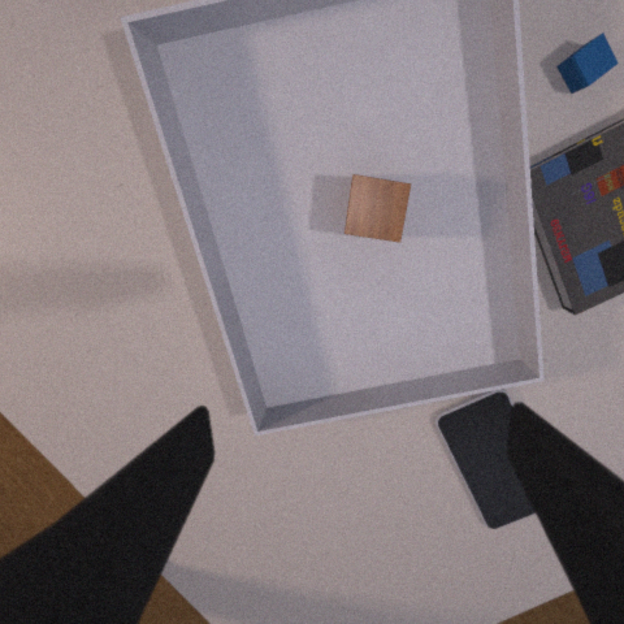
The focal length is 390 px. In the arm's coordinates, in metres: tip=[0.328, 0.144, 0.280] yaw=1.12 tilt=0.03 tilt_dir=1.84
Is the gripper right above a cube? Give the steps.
Cube: pixel (377, 208)
Where the gripper would land: (352, 268)
Error right in the picture ≈ 0.019 m
Error up in the picture ≈ 0.053 m
Picture right, in the arm's axes = (cos(yaw), sin(yaw)) = (cos(1.12), sin(1.12)) = (0.436, 0.900)
Picture up, in the arm's axes = (-sin(yaw), cos(yaw)) = (-0.900, 0.436)
Move = error right × picture right + error up × picture up = 0.019 × (0.436, 0.900) + 0.053 × (-0.900, 0.436) = (-0.039, 0.040) m
New position = tip + move = (0.328, 0.144) + (-0.039, 0.040) = (0.289, 0.184) m
Distance to move = √((-0.039)² + 0.040²) = 0.056 m
Lined up (within 0.02 m)? 0.056 ≥ 0.02, so no
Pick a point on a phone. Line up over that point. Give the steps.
Phone: pixel (485, 455)
Where the gripper would land: (352, 268)
Error right in the picture ≈ 0.131 m
Error up in the picture ≈ -0.190 m
Picture right, in the arm's axes = (cos(yaw), sin(yaw)) = (cos(1.12), sin(1.12)) = (0.436, 0.900)
Picture up, in the arm's axes = (-sin(yaw), cos(yaw)) = (-0.900, 0.436)
Move = error right × picture right + error up × picture up = 0.131 × (0.436, 0.900) + (-0.190) × (-0.900, 0.436) = (0.228, 0.035) m
New position = tip + move = (0.328, 0.144) + (0.228, 0.035) = (0.556, 0.179) m
Distance to move = √(0.228² + 0.035²) = 0.231 m
Already lined up (within 0.02 m)? 0.231 ≥ 0.02, so no
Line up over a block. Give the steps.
Block: pixel (588, 64)
Where the gripper would land: (352, 268)
Error right in the picture ≈ 0.171 m
Error up in the picture ≈ 0.150 m
Picture right, in the arm's axes = (cos(yaw), sin(yaw)) = (cos(1.12), sin(1.12)) = (0.436, 0.900)
Picture up, in the arm's axes = (-sin(yaw), cos(yaw)) = (-0.900, 0.436)
Move = error right × picture right + error up × picture up = 0.171 × (0.436, 0.900) + 0.150 × (-0.900, 0.436) = (-0.060, 0.219) m
New position = tip + move = (0.328, 0.144) + (-0.060, 0.219) = (0.268, 0.363) m
Distance to move = √((-0.060)² + 0.219²) = 0.227 m
Already lined up (within 0.02 m)? 0.227 ≥ 0.02, so no
